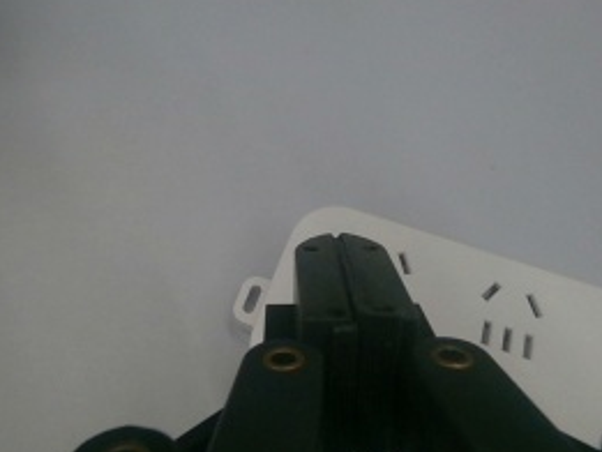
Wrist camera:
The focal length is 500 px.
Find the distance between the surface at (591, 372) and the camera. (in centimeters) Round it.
Roughly 15 cm.
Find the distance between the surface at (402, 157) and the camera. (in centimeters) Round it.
Roughly 23 cm.
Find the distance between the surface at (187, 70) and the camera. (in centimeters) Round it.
Roughly 24 cm.
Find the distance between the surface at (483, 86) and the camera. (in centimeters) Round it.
Roughly 25 cm.
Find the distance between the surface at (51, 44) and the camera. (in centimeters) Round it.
Roughly 24 cm.
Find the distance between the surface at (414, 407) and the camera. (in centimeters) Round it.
Roughly 7 cm.
